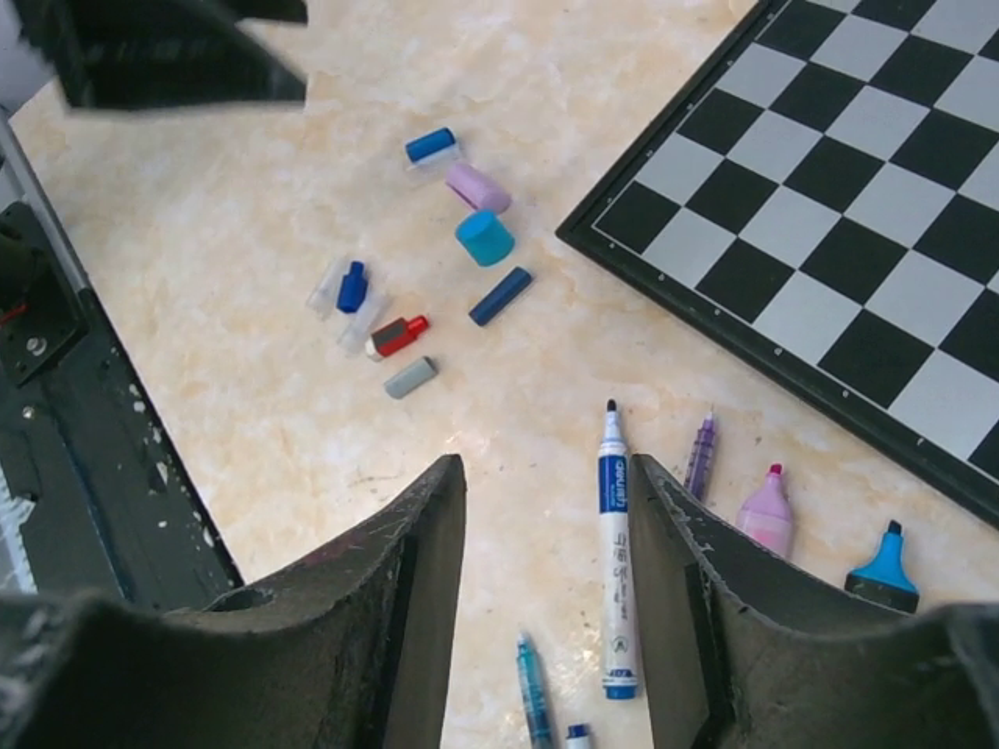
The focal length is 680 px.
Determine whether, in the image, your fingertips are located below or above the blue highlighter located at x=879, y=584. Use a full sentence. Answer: In the image, the fingertips are above the blue highlighter located at x=879, y=584.
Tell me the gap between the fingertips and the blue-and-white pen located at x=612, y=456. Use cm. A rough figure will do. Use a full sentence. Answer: The straight-line distance between the gripper tips and the blue-and-white pen located at x=612, y=456 is 18 cm.
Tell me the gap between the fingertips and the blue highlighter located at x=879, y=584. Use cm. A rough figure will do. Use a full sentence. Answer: The straight-line distance between the gripper tips and the blue highlighter located at x=879, y=584 is 19 cm.
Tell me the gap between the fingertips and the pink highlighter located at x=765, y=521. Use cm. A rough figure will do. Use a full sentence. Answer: The straight-line distance between the gripper tips and the pink highlighter located at x=765, y=521 is 18 cm.
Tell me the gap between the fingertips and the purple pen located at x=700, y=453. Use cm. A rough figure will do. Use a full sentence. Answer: The straight-line distance between the gripper tips and the purple pen located at x=700, y=453 is 19 cm.
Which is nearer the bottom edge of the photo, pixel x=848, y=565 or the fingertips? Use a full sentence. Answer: Pixel x=848, y=565 is nearer the bottom of the photo than the fingertips.
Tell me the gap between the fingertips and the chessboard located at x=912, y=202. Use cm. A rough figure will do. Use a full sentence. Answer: The straight-line distance between the gripper tips and the chessboard located at x=912, y=202 is 26 cm.
